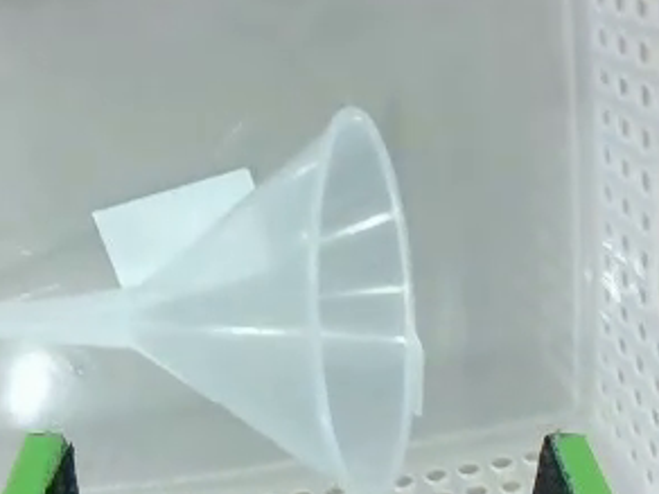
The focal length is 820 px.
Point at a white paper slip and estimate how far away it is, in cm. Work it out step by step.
Location: (163, 228)
Edges: (107, 251), (229, 210)
Size in the image = √((229 - 107)² + (251 - 210)²) = 129 px
Physical size ≈ 4.1 cm
Distance from the camera = focal length · physical size / size in the image = 820 · 4.1 / 129 = 26.1 cm
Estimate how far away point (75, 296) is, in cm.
26.0
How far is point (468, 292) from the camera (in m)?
0.264
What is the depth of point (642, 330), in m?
0.232
